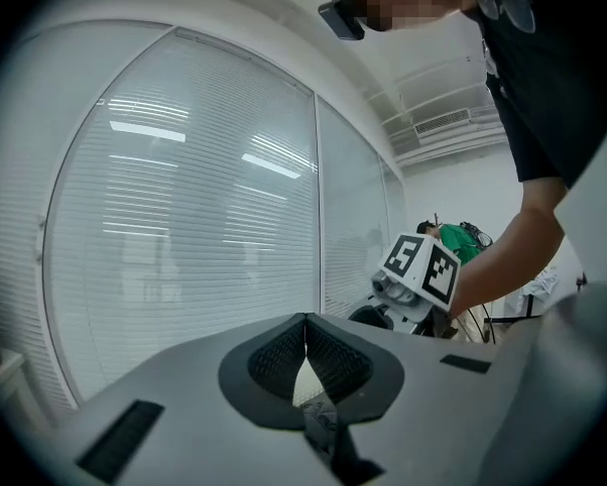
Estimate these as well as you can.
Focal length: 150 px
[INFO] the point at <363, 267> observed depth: 1.03 metres
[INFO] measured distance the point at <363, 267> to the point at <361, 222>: 0.33 metres
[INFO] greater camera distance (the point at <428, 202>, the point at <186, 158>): The point at <428, 202>
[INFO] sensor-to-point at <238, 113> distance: 0.51 metres
